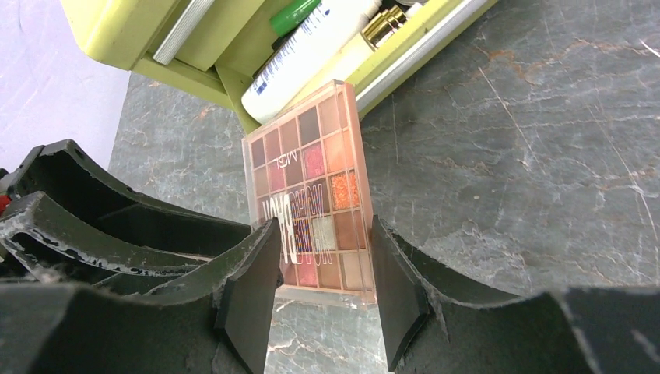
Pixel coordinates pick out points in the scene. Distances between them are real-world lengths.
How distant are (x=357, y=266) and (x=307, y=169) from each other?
0.192ft

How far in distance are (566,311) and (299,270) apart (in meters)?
0.16

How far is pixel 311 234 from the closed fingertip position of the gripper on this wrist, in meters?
0.03

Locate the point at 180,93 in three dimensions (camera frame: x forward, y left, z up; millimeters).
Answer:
(499, 221, 140)

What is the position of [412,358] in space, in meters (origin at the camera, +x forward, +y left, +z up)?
(0.080, -0.020, -0.041)

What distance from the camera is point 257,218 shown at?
218mm

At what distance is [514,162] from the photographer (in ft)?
0.75

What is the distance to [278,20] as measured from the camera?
308mm

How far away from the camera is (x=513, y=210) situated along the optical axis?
0.736 feet

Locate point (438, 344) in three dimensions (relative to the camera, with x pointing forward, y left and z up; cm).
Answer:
(6.1, -2.0, -2.9)

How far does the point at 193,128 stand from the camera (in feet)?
1.53

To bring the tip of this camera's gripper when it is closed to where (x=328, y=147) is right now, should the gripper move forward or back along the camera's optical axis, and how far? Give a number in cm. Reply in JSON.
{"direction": "forward", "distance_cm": 2.0}

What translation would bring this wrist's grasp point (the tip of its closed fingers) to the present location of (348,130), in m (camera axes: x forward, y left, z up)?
(0.012, -0.011, 0.044)

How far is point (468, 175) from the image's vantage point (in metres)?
0.24

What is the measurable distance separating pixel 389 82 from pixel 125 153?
52.8 centimetres

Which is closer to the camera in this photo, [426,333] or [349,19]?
[426,333]

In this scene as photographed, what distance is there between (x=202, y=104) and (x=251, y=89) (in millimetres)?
187

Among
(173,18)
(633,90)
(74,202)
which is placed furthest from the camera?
(173,18)

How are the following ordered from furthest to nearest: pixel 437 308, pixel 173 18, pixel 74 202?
pixel 173 18 > pixel 74 202 > pixel 437 308

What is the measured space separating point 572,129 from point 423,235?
11.9 centimetres

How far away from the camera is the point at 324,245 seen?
6.73 inches

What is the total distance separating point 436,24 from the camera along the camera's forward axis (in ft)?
0.68

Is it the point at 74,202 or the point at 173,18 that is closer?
the point at 74,202

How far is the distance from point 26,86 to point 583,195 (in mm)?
783

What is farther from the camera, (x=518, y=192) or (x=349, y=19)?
(x=349, y=19)

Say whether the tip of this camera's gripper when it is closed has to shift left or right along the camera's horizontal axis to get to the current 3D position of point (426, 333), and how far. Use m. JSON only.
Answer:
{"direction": "right", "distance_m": 0.022}

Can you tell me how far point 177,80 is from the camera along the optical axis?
0.944ft
